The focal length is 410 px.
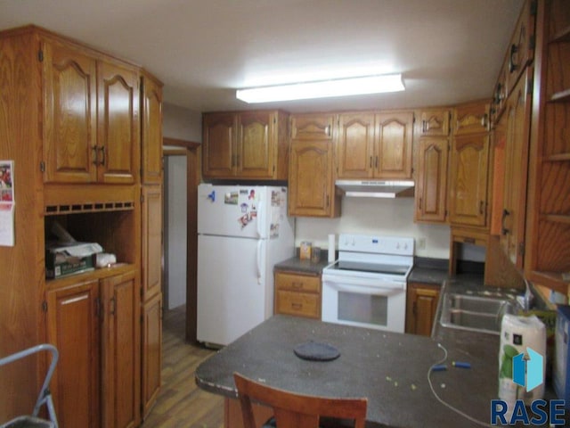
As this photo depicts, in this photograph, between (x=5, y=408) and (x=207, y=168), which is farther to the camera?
(x=207, y=168)

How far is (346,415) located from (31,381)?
5.59 ft

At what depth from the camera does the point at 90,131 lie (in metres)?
2.21

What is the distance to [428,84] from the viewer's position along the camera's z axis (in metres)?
2.78

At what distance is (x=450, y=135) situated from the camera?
135 inches

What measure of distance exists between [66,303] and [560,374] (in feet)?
7.19

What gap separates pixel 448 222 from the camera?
11.5 ft

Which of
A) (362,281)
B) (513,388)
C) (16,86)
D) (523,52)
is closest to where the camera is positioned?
(513,388)

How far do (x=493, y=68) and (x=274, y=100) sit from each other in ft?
4.92

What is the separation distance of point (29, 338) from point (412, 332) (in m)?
2.68

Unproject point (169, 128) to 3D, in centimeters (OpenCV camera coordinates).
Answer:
(-101, -75, 362)

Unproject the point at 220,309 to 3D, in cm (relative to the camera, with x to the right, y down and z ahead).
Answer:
(-62, 92, 395)

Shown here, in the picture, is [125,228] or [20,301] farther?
[125,228]

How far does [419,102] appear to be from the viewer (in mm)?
3367

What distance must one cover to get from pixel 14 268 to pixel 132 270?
676 mm

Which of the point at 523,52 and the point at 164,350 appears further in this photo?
the point at 164,350

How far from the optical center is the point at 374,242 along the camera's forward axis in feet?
13.2

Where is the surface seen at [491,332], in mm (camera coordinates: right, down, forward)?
(1054, 603, 2111)

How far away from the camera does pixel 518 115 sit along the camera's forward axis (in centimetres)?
162

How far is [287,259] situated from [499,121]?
2383 millimetres

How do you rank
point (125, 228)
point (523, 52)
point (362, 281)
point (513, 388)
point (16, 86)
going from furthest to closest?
1. point (362, 281)
2. point (125, 228)
3. point (16, 86)
4. point (523, 52)
5. point (513, 388)

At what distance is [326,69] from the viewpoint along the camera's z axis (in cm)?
251

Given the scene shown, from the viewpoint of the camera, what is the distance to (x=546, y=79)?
1.34 meters
